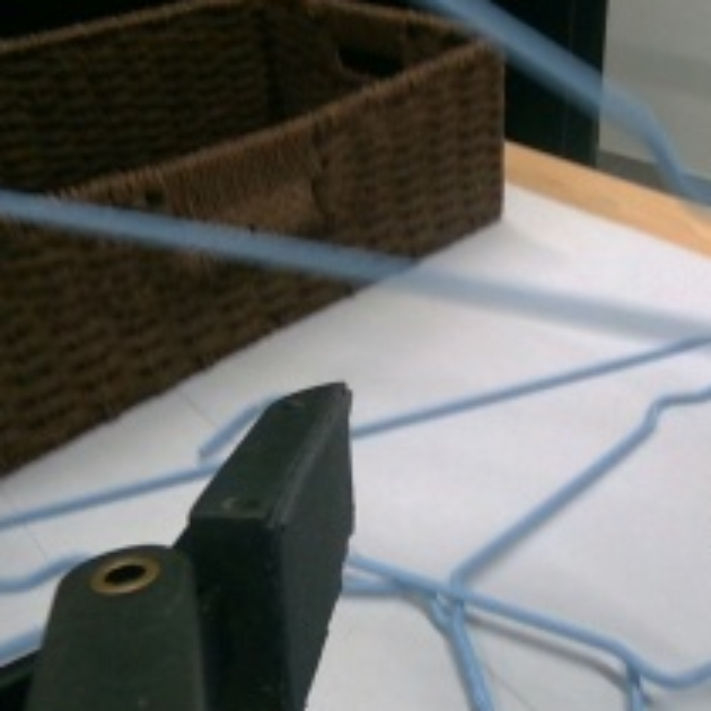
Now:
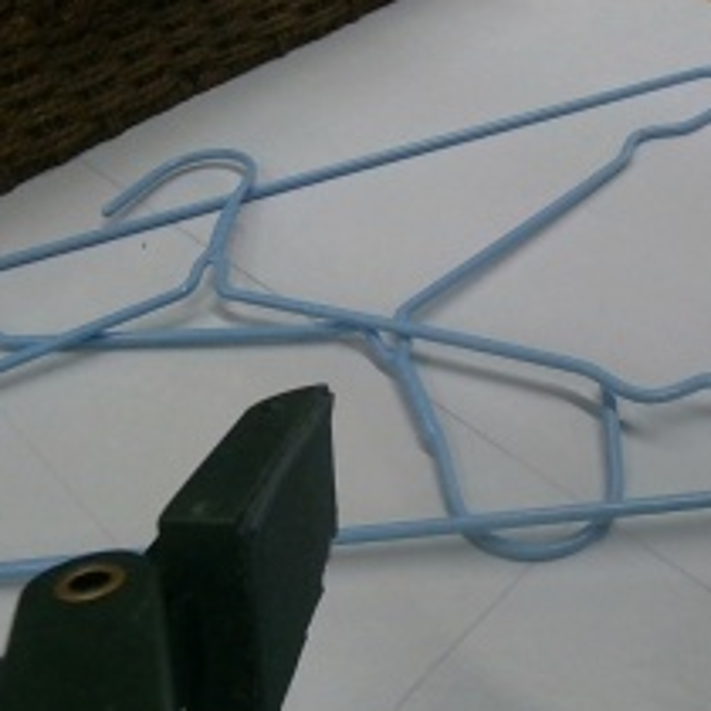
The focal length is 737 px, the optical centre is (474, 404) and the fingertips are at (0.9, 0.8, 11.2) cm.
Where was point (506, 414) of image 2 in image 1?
[544, 684]
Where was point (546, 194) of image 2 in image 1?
[581, 458]
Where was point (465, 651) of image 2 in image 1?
out of view
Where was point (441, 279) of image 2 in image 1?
[490, 542]
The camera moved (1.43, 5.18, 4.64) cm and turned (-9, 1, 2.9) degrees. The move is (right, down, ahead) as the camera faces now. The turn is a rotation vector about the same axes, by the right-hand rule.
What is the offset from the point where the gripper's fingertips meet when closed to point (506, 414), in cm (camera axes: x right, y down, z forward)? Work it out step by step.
In image 1: (544, 684)
Lens distortion: small
Corrected for the turn = (544, 684) rotated by (9, -1, -2.9) degrees = (539, 554)
Disparity in y = 554 - 414 = 140 px
Pixels from centre = 554 - 404 = 150 px
Depth = (focal length · move down - pixels from centre · move ahead) / disparity = (737 · 5.18 - 150 · 4.64) / 140 = (3817.66 - 696) / 140 = 3121.66 / 140 = 22.3 cm
Right of the camera = (x - centre x) · depth / focal length = (506 - 474) · 22.3 / 737 = 1.0 cm
Down from the camera = (y - centre y) · depth / focal length = (414 - 404) · 22.3 / 737 = 0.3 cm
Offset = (right, down, depth) - fingertips = (1.0, 0.3, 22.3) - (0.9, 0.8, 11.2) = (0.1, -0.5, 11.1) cm
Between the fingers? no
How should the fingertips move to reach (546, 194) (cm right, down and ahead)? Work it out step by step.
In image 1: (581, 458)
Lens distortion: small
Corrected for the turn = (581, 458) rotated by (9, -1, -2.9) degrees = (568, 337)
Disparity in y = 337 - 194 = 143 px
Pixels from centre = 337 - 404 = -67 px
Depth = (focal length · move down - pixels from centre · move ahead) / disparity = (737 · 5.18 - (-67) · 4.64) / 143 = (3817.66 - (-310.88)) / 143 = 4128.54 / 143 = 28.9 cm
Right of the camera = (x - centre x) · depth / focal length = (546 - 474) · 28.9 / 737 = 2.8 cm
Down from the camera = (y - centre y) · depth / focal length = (194 - 404) · 28.9 / 737 = -8.2 cm
Offset = (right, down, depth) - fingertips = (2.8, -8.2, 28.9) - (0.9, 0.8, 11.2) = (1.9, -9.0, 17.7) cm
Between the fingers? no
